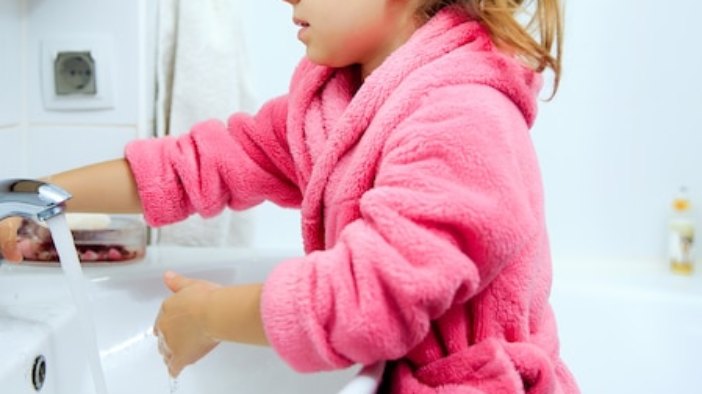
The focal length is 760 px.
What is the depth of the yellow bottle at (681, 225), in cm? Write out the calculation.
Edges: (683, 187), (679, 273)
Physical span: about 16.6 cm
Span in the image = sqrt((683 - 679)^2 + (273 - 187)^2) = 86 px
Depth = focal length * physical span / span in the image = 760 * 16.6 / 86 = 146.7 cm
